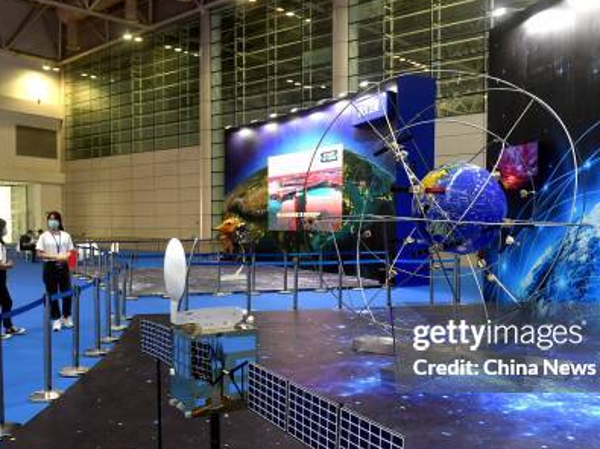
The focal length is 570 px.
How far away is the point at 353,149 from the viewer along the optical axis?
55.6ft

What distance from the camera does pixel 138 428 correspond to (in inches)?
179

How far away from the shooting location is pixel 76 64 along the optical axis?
32.9 meters

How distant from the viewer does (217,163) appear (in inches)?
1025

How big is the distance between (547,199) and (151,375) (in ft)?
21.0

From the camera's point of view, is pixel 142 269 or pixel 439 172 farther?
pixel 142 269

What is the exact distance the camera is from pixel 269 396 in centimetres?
248

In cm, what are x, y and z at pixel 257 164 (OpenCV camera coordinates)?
(-161, -228, 2190)

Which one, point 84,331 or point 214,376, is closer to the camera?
point 214,376

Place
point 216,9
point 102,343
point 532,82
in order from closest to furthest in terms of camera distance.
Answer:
point 102,343 → point 532,82 → point 216,9

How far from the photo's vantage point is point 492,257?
10.4m

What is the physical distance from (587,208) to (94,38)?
3001 cm

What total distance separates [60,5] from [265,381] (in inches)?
1104

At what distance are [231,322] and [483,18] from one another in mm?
17113

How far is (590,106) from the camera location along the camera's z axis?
795 cm

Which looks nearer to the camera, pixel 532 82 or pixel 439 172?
pixel 439 172

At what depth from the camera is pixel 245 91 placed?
2471cm

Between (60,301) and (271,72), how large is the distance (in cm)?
1624

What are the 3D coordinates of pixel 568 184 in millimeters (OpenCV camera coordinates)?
(3915, -582, 8236)

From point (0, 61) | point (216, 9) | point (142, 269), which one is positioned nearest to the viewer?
point (142, 269)

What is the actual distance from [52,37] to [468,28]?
2451 centimetres

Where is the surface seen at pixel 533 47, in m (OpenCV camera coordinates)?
(3.80, -2.87, 9.27)

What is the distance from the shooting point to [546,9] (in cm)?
895
